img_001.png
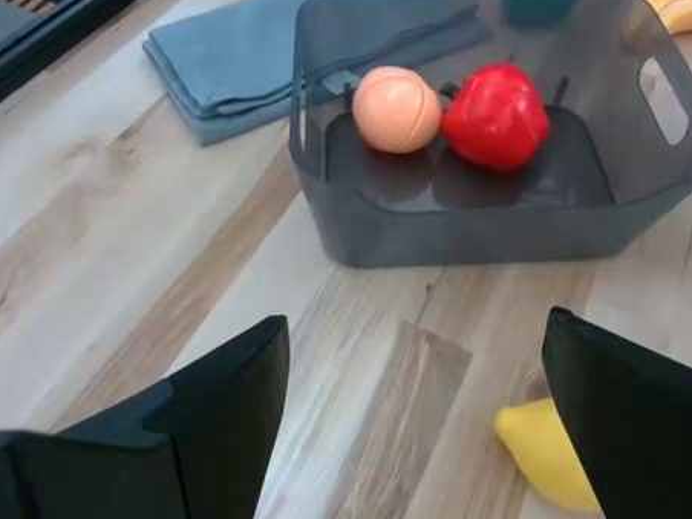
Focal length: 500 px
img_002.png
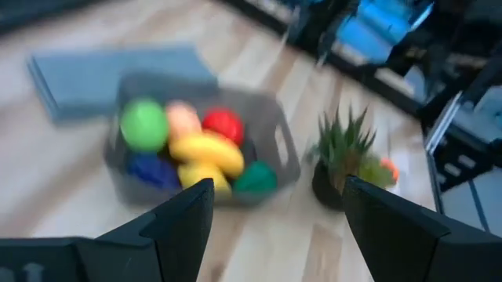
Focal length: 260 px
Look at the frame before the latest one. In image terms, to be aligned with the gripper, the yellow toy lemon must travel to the left.
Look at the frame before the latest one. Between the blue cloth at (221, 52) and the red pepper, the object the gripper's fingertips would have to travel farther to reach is the blue cloth.
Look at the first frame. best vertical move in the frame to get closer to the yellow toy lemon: down
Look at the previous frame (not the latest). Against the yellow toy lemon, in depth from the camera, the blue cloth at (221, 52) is farther.
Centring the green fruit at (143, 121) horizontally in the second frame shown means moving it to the right.
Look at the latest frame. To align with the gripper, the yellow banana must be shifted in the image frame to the right.
